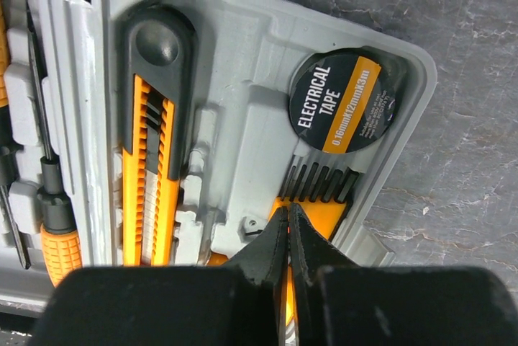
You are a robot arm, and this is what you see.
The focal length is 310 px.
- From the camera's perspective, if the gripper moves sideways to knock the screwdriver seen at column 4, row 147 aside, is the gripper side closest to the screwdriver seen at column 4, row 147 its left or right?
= left
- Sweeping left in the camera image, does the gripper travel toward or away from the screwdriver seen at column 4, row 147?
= toward
